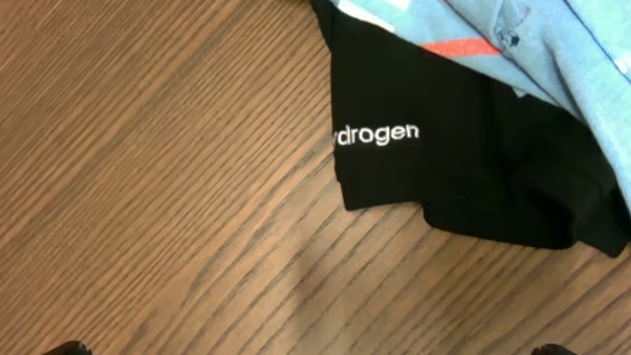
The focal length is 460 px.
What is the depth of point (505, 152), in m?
0.205
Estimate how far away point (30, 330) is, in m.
0.263
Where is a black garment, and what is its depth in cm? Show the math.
Position in the image: (454, 145)
Edge pixels: (333, 102), (627, 240)
Size in the image = √((627 − 333)² + (240 − 102)²) = 325 px
Physical size ≈ 14.7 cm
Depth = focal length × physical size ÷ size in the image = 460 × 14.7 ÷ 325 = 20.8 cm
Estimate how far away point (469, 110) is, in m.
0.214
